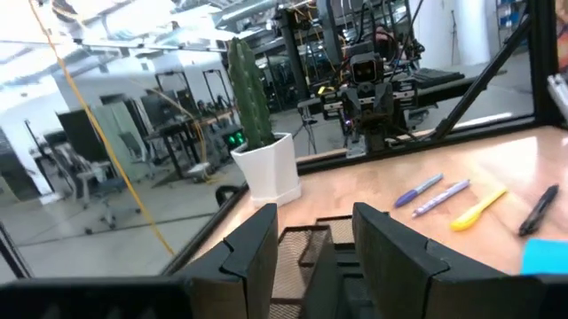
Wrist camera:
[request] Looking at a transparency of this image from the side where it reads correctly, is the yellow pen located at (466, 220) to the right or left?
[reply] Right
[request] Imagine arms parked at each side of the frame. Which arm, right or left, would need to stretch more to reach the yellow pen located at (466, 220)?
[reply] Left
[request] The black pen located at (531, 224) gets reached by a sideways scan starting at the image centre if the scan goes which way, left or right?
[reply] Right
[request] To push the black pen located at (531, 224) off the nearer of the photo's left and right edges, which side of it do I poke, left or right?
[reply] Left
